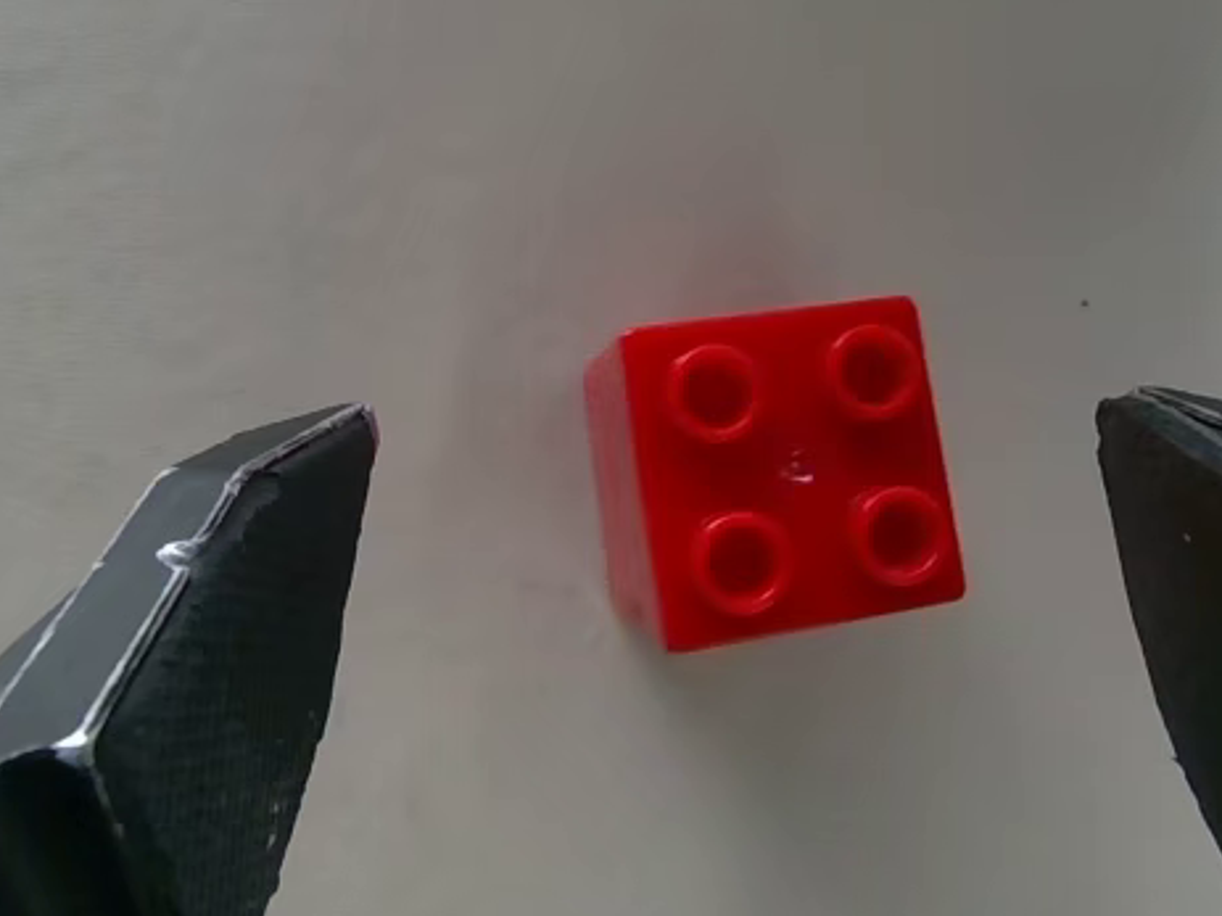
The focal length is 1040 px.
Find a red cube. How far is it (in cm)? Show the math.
Position in the image: (764, 442)
Edges: (601, 500), (939, 441)
Size in the image = √((939 - 601)² + (500 - 441)²) = 343 px
Actual size ≈ 3.7 cm
Distance from the camera = focal length × actual size / size in the image = 1040 × 3.7 / 343 = 11.2 cm
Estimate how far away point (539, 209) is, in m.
0.13
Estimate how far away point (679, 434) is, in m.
0.10
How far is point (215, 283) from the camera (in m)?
0.12
